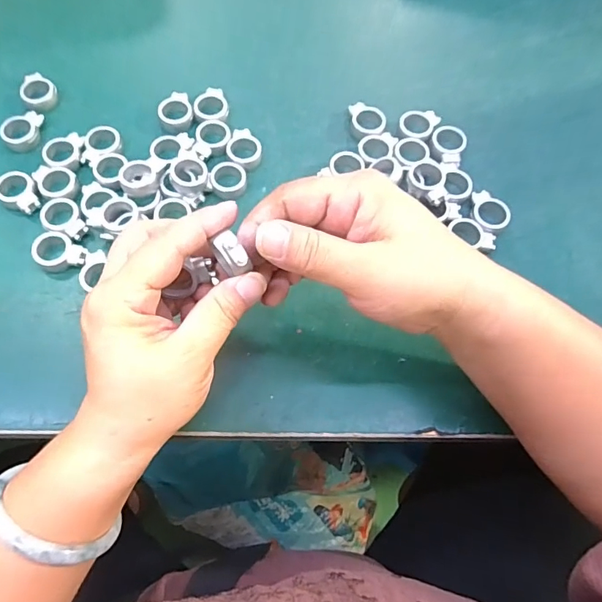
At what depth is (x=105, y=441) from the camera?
194mm

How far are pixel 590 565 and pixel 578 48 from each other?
1.328ft

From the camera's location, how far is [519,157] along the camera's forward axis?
370 millimetres

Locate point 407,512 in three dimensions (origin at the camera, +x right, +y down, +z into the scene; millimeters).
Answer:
(102, 206, 420)

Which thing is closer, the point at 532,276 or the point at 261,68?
the point at 532,276

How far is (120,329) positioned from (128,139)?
21.4 cm

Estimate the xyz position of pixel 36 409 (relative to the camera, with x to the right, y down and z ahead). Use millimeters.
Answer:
(-159, 66, 255)

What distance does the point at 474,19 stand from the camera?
42.9 cm

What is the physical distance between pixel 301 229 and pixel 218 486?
433mm

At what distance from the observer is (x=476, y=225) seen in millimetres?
323

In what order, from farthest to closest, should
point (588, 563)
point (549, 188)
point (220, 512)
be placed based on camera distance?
point (220, 512) → point (549, 188) → point (588, 563)

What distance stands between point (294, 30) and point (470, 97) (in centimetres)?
15.9

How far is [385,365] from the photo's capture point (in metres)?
0.286

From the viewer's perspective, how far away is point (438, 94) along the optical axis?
1.274 ft

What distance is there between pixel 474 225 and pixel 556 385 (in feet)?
0.451

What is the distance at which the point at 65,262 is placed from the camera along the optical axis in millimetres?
292

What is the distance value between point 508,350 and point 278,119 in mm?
253

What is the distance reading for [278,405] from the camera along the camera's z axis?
26.8 cm

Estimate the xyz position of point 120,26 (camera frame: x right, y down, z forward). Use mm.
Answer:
(-156, -231, 406)

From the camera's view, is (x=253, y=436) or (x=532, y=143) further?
(x=532, y=143)

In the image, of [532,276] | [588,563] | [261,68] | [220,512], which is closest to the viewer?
[588,563]

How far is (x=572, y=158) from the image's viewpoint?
0.370m

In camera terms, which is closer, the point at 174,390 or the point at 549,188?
the point at 174,390
